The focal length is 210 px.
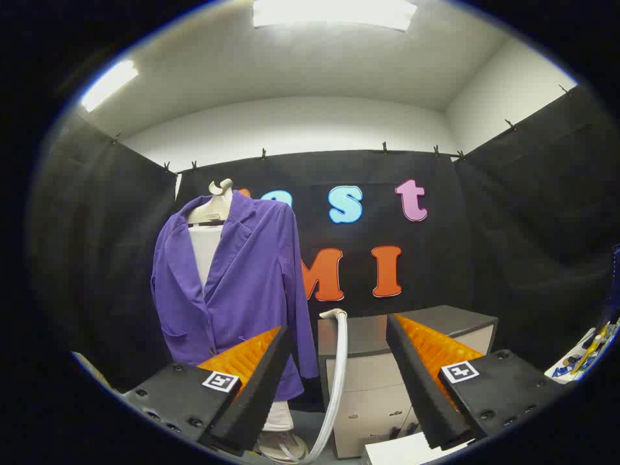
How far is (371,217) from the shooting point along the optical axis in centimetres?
116.8

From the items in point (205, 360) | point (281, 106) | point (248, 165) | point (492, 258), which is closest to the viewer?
point (205, 360)

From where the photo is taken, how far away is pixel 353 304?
1.06 meters

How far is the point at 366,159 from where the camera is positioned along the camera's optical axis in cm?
129.3

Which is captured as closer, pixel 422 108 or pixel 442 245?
pixel 442 245

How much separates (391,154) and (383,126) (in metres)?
0.80

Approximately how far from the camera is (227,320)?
433 millimetres

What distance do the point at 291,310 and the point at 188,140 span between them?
228.5cm

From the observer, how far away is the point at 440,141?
1.74 meters

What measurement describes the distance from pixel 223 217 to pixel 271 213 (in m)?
0.14

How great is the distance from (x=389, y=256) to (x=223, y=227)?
905 mm

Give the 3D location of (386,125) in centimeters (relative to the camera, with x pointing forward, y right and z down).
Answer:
(178.3, 73.1, -126.0)

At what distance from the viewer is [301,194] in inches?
49.09

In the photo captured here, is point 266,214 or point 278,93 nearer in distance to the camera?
point 266,214

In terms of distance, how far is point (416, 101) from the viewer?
1.84 metres

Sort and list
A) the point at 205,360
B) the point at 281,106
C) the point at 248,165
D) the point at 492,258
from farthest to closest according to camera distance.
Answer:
the point at 281,106 > the point at 248,165 > the point at 492,258 > the point at 205,360

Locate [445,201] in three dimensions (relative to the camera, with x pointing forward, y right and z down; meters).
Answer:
(1.144, 0.858, -0.239)

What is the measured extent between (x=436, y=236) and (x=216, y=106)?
112.20 inches

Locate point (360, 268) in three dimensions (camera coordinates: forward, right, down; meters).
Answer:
(1.101, 0.271, 0.226)

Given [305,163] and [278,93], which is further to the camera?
[278,93]

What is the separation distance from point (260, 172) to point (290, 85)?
1.51m

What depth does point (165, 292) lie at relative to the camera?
0.47 metres

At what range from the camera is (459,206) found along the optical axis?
1122 mm
